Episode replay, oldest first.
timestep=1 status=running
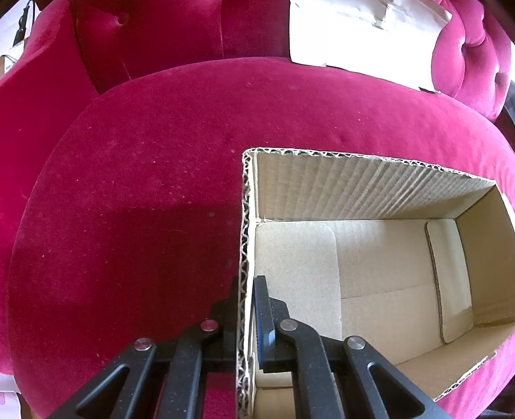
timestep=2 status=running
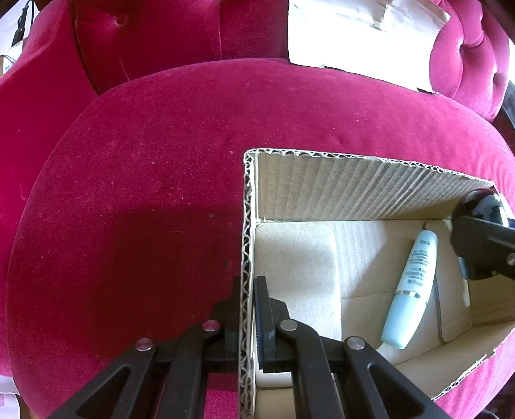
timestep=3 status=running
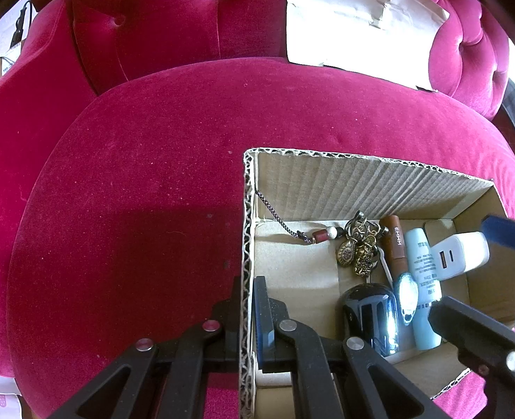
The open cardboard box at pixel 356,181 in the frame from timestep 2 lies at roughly 0.107m from the camera.
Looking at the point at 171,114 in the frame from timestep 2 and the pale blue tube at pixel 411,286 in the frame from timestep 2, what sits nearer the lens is the pale blue tube at pixel 411,286 in the frame from timestep 2.
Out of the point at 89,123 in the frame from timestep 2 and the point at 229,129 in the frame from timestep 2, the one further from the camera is the point at 89,123 in the frame from timestep 2.
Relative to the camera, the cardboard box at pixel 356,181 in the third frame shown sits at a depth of 0.108m.
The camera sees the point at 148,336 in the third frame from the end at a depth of 0.108m.
